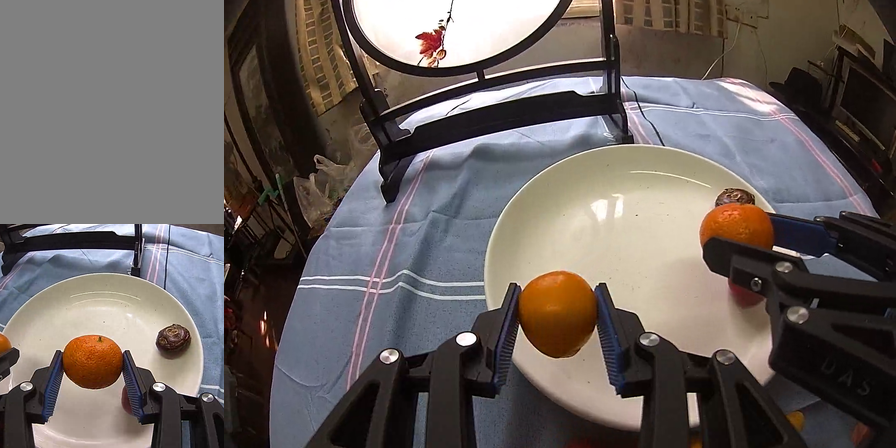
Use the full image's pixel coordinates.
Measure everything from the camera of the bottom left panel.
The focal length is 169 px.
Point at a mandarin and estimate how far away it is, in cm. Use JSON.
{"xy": [92, 362], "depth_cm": 10.4}
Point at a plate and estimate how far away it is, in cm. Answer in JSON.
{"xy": [183, 389], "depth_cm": 14.3}
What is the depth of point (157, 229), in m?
0.429
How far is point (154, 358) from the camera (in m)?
0.189
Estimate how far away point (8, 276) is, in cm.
38.2
